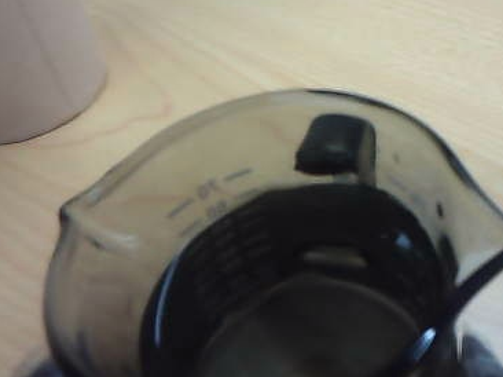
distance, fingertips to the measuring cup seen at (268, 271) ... 47 millimetres.
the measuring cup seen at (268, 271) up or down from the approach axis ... Down.
